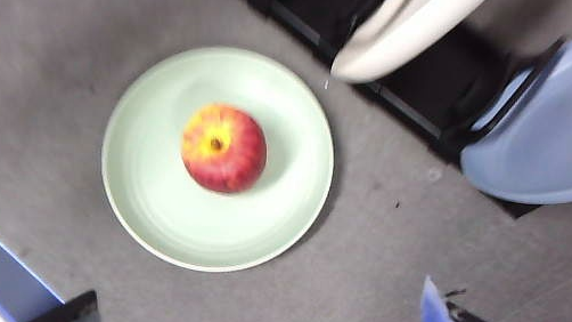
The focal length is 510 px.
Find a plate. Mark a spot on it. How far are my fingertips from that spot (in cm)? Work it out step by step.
Where the fingertips would meet: at (264, 305), depth ≈ 13.4 cm
Plate: at (202, 230), depth ≈ 45.0 cm
Forward = object depth - fingertip depth = 45.0 - 13.4 = 31.6 cm
Right of the fingertips ≈ -5.5 cm
Down from the fingertips ≈ -0.5 cm
Straight-line distance = √(forward² + right² + down²) = √(31.6² + (-5.5)² + (-0.5)²) = 32.1 cm
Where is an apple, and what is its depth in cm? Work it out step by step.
Location: (225, 145)
Edges: (218, 190), (229, 105)
Apparent size = √((229 - 218)² + (190 - 105)²) = 86 px
Actual size ≈ 6.8 cm
Distance from the camera = focal length · actual size / apparent size = 510 · 6.8 / 86 = 40.3 cm
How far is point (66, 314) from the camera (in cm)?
11.0
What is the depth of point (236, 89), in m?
0.481
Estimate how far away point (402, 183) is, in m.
0.470
